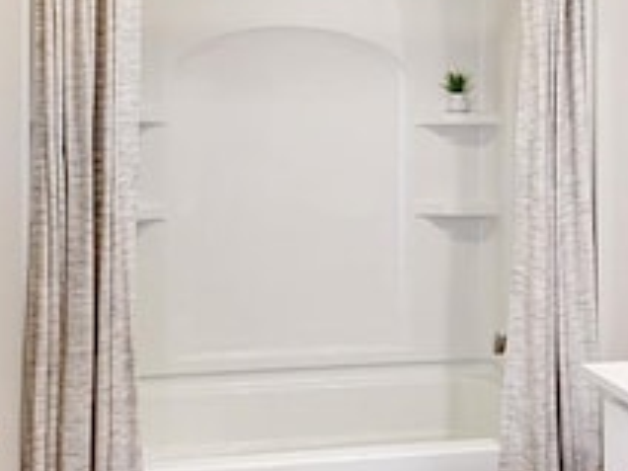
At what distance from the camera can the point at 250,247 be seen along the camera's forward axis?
11.3 ft

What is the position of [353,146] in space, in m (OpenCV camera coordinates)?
(0.17, -0.35, 3.48)

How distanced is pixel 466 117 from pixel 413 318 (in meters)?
0.81

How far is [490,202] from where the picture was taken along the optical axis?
3440 mm

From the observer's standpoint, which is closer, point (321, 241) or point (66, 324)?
point (66, 324)

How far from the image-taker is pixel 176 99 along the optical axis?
3366 millimetres

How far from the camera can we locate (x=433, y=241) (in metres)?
3.52

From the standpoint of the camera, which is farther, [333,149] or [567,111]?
[333,149]

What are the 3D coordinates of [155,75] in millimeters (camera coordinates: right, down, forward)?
(-572, -595, 3325)

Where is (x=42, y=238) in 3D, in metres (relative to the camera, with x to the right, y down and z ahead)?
(-0.65, 0.00, 2.27)

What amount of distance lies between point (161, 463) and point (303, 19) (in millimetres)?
1653

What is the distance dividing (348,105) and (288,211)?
47 centimetres

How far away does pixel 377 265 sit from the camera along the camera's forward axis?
3.51 m

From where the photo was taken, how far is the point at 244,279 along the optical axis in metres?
3.46

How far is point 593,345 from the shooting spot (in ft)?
8.26

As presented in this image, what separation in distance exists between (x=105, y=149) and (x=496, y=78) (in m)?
1.66

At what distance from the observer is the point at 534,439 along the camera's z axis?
253 centimetres

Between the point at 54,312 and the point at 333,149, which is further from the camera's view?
the point at 333,149

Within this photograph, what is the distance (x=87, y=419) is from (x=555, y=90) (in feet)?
5.01

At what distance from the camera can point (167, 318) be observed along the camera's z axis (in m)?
3.41

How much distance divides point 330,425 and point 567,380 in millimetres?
1204
